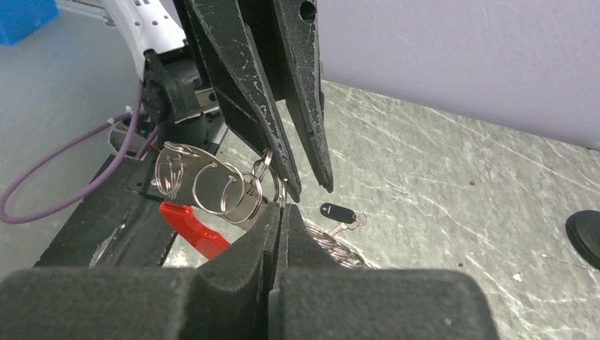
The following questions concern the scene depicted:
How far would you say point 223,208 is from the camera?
153 millimetres

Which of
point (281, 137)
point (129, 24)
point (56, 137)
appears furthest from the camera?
point (56, 137)

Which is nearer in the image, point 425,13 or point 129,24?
point 129,24

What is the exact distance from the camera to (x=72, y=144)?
449mm

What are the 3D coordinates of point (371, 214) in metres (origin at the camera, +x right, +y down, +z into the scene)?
(0.098, 0.062, 0.471)

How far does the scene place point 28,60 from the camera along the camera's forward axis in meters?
0.541

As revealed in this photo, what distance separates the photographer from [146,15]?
0.377 m

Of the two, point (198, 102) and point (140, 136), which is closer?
point (198, 102)

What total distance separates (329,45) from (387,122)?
18.7cm

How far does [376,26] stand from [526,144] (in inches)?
14.07

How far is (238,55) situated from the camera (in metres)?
0.148

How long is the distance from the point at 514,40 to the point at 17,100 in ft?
2.608

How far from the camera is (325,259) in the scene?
8.6 centimetres

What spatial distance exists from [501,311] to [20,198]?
23.16 inches

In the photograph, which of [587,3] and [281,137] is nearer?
[281,137]

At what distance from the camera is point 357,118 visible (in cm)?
59.9

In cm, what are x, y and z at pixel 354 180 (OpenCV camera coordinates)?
(8.0, 1.5, 50.5)

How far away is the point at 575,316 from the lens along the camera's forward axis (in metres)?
0.424

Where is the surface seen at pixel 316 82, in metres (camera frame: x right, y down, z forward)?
(0.008, -0.040, 0.156)

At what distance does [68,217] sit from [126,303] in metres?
0.436

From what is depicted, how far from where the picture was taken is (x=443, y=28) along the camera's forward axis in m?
0.588

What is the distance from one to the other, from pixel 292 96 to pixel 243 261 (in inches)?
4.03

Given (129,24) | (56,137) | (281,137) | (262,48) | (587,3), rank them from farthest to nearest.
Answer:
(587,3) → (56,137) → (129,24) → (262,48) → (281,137)
